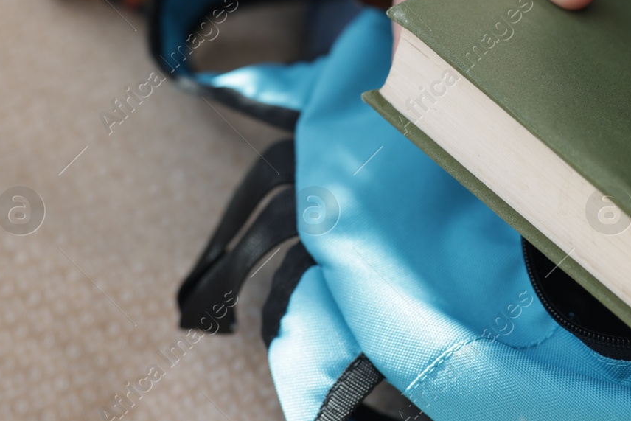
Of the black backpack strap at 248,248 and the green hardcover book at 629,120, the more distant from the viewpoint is the black backpack strap.
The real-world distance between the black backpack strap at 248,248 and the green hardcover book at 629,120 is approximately 19 cm.
